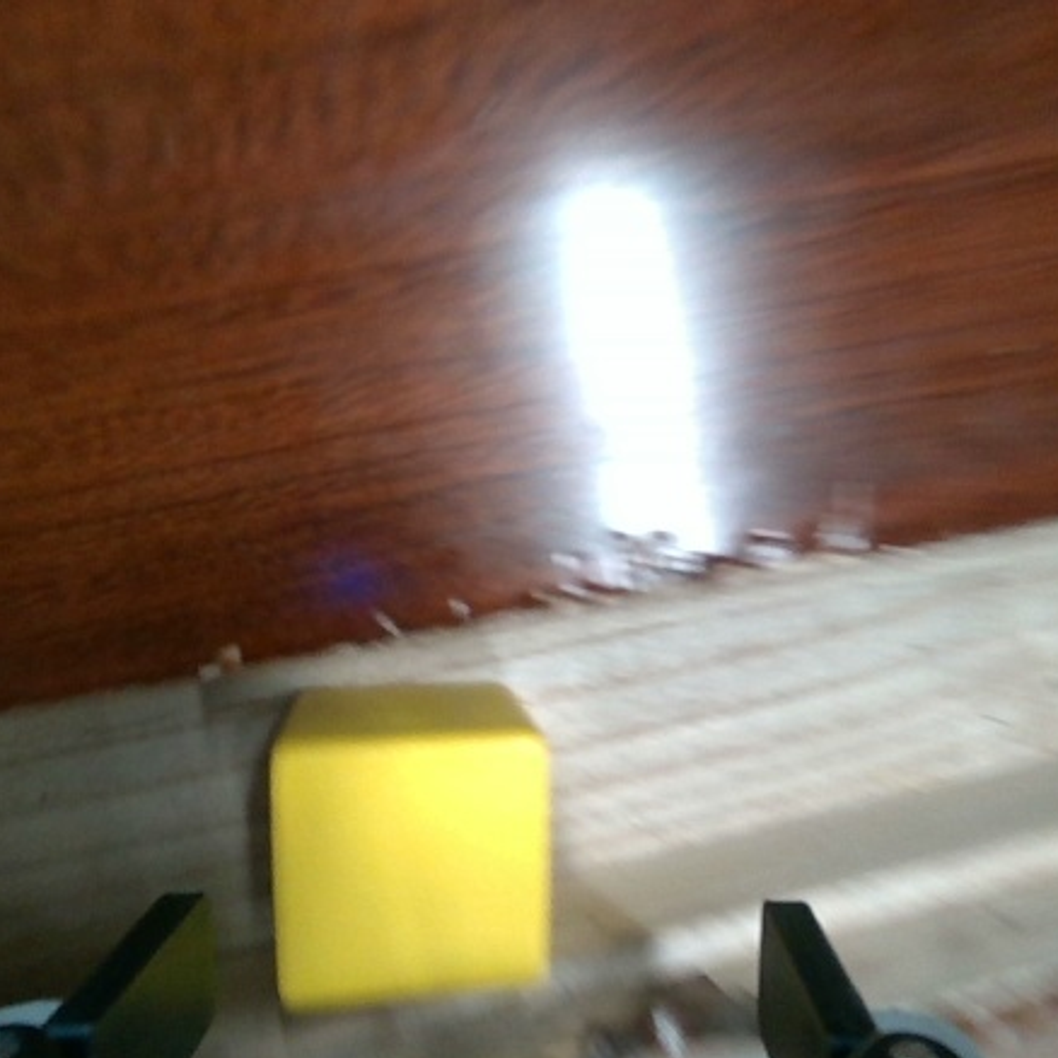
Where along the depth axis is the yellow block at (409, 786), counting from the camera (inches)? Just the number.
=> 6.6
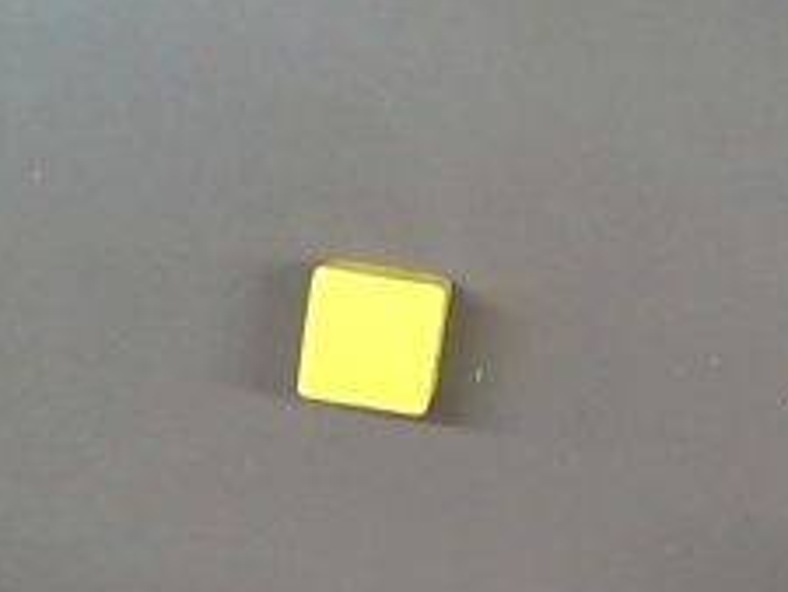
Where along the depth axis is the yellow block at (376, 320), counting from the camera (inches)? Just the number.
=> 19.9
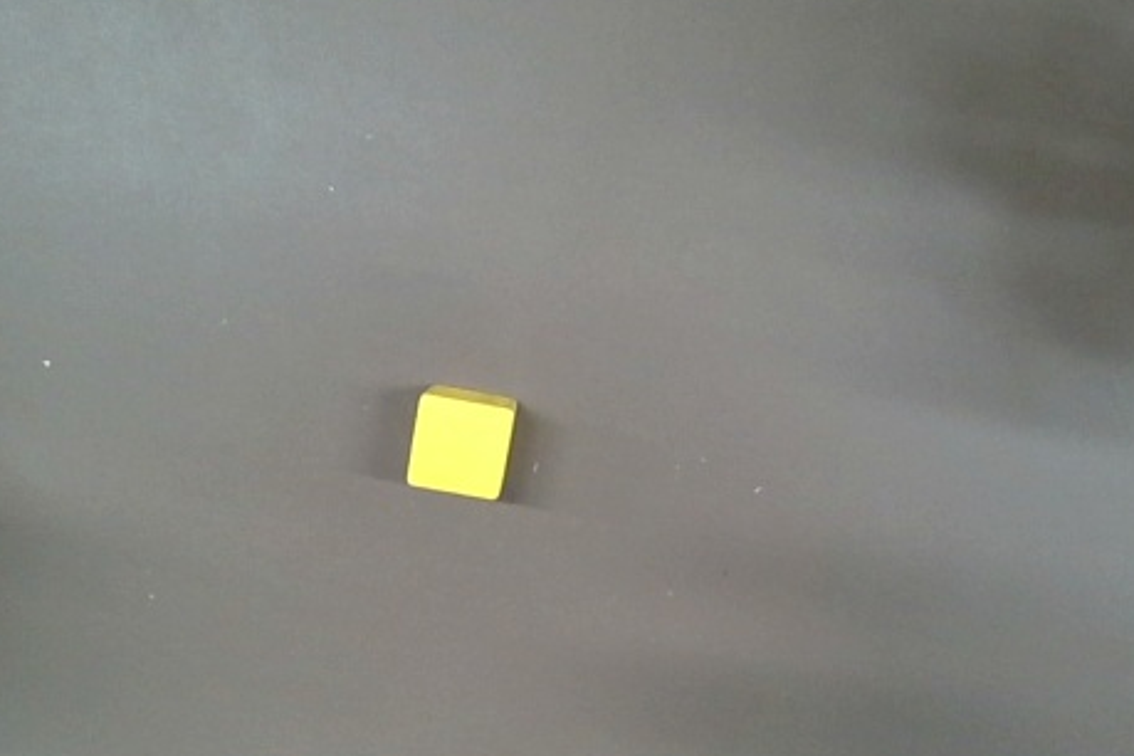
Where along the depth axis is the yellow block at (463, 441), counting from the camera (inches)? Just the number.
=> 19.7
